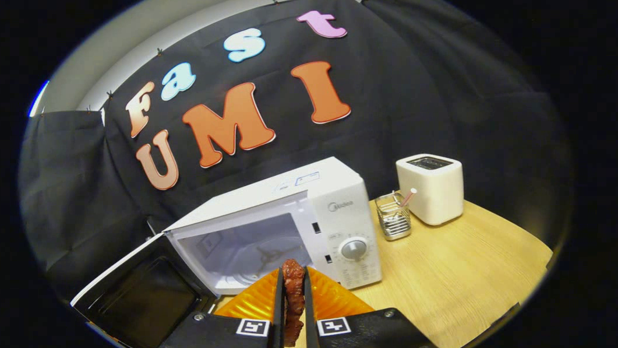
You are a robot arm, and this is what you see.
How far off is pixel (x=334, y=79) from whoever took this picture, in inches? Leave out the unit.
25.0
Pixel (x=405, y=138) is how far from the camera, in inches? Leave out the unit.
26.6
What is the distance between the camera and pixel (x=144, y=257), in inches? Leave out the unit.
7.4
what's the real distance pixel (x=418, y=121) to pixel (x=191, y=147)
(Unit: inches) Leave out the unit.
38.0
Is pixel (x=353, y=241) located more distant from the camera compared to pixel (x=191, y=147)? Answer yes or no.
no
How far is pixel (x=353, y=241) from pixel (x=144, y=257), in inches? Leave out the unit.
13.9
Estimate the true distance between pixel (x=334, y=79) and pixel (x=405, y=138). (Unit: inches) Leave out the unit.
15.0
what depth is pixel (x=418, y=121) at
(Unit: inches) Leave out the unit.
25.6
